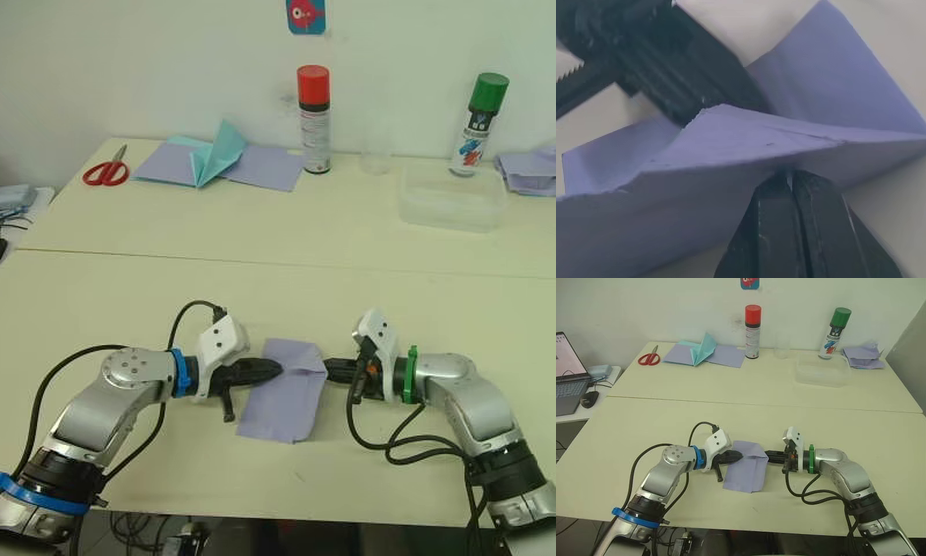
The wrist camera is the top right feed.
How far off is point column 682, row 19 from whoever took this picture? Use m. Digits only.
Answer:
0.148
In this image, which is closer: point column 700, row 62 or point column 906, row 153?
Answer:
point column 906, row 153
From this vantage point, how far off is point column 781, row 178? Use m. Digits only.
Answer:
0.080
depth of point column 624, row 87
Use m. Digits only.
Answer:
0.159
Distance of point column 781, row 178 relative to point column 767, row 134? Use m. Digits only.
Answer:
0.012
